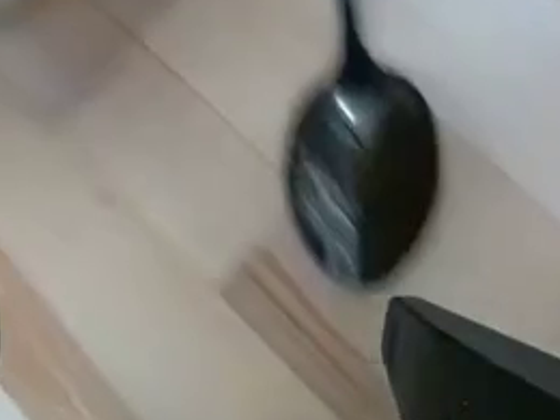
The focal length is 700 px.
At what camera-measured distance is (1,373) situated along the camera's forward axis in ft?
0.833

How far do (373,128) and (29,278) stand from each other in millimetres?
136

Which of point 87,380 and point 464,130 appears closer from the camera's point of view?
point 464,130

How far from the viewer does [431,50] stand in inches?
8.68

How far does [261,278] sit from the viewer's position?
0.233 metres

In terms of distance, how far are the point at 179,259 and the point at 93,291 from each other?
3.5 cm

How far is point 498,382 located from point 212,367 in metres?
0.164

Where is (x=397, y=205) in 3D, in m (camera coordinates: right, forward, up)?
(0.030, 0.196, 0.001)

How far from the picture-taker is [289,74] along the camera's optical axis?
228 millimetres

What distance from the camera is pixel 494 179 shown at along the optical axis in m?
0.219

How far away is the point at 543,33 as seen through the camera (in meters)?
0.215

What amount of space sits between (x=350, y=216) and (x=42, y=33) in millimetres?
134

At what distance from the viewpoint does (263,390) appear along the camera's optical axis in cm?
23.4

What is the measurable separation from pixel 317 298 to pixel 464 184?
0.181ft

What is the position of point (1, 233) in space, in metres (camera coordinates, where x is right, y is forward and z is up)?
(-0.105, 0.252, -0.009)

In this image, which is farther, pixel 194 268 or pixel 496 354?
pixel 194 268

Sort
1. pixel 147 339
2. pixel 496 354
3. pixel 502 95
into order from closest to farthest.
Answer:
1. pixel 496 354
2. pixel 502 95
3. pixel 147 339

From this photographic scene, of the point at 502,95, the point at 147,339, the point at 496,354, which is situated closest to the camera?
the point at 496,354

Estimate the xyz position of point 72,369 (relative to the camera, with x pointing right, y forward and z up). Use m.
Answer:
(-0.076, 0.248, -0.059)

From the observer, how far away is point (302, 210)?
0.202 metres

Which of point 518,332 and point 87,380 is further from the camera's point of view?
point 87,380

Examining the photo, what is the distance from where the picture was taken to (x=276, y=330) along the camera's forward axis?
23.3 centimetres

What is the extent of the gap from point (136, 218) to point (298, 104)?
0.067 meters
